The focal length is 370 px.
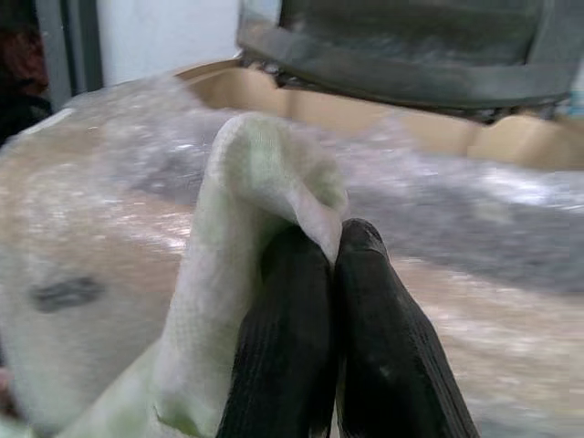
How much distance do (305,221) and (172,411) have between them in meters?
0.050

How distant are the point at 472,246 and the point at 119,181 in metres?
0.216

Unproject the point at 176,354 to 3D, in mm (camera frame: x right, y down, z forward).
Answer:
(-24, 29, 76)

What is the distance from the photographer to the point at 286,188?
7.2 centimetres

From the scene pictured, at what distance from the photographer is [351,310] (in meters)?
0.062

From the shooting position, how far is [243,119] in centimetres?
7.2

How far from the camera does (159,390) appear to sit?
8.0cm

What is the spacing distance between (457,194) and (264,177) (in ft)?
0.567

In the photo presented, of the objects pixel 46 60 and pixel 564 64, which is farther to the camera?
pixel 46 60

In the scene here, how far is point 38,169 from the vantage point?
0.245m

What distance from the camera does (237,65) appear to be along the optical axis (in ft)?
1.788

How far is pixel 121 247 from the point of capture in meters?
0.224

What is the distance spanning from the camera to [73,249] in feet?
0.775

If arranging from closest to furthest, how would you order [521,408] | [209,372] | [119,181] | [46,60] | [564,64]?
[209,372] < [521,408] < [119,181] < [564,64] < [46,60]

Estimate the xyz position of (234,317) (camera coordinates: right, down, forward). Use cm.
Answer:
(-1.2, 2.1, 7.5)

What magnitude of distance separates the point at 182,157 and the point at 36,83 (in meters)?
1.013

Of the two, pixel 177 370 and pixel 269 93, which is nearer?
pixel 177 370

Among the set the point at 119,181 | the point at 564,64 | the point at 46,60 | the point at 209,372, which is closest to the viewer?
the point at 209,372

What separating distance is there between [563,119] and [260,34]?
416 millimetres

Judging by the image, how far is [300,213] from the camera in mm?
73

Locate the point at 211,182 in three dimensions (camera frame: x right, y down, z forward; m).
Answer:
(-0.015, -0.006, 0.072)

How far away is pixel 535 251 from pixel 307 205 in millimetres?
174
